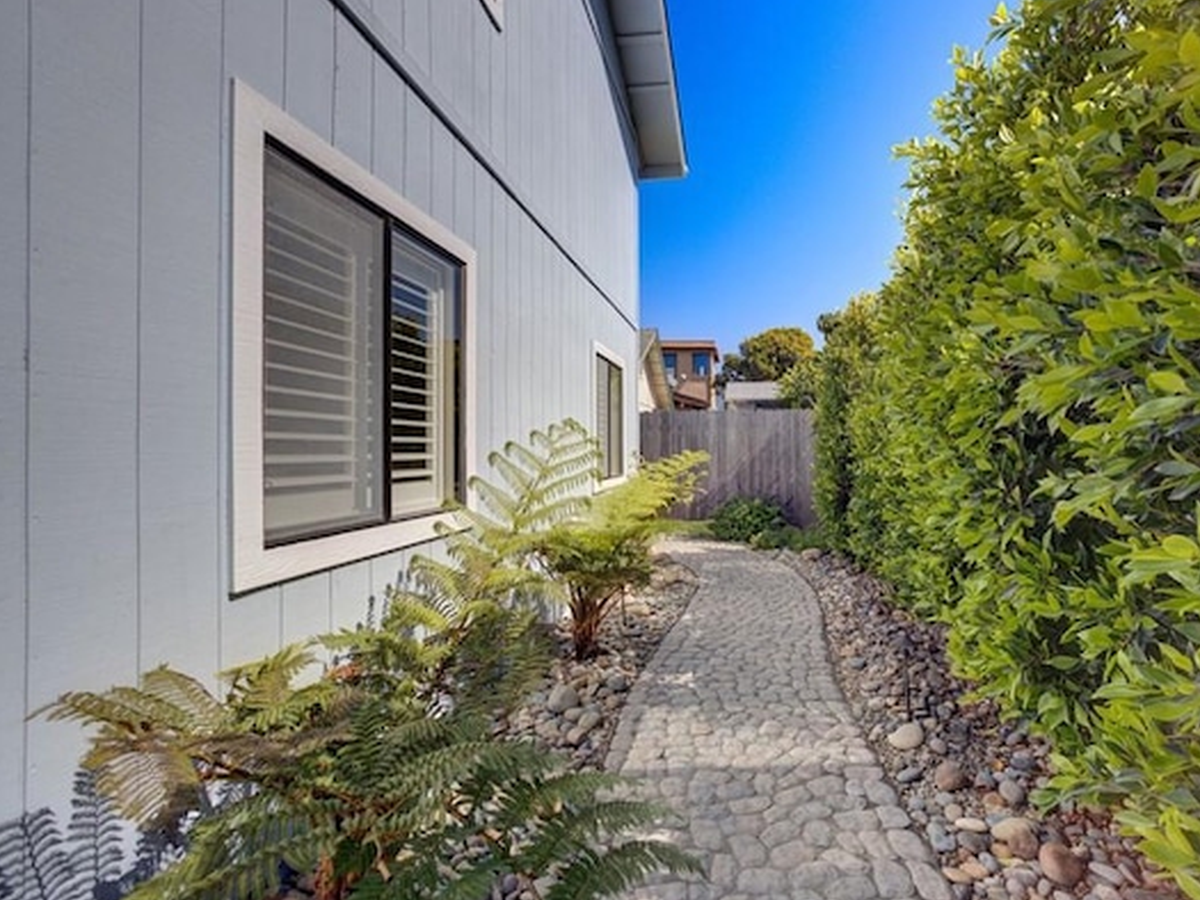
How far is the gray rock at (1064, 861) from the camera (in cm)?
183.1
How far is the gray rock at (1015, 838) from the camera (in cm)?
197.8
